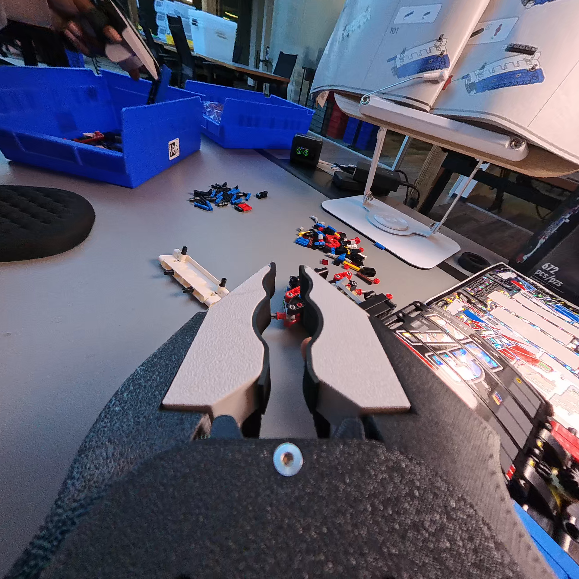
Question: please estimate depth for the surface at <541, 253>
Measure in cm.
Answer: 35.8 cm

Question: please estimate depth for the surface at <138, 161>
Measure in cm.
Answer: 35.5 cm

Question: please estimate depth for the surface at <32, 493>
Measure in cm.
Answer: 12.0 cm

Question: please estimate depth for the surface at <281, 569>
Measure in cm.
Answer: 3.7 cm

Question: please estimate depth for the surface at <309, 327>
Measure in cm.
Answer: 11.0 cm

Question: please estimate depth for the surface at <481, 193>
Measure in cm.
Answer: 330.3 cm

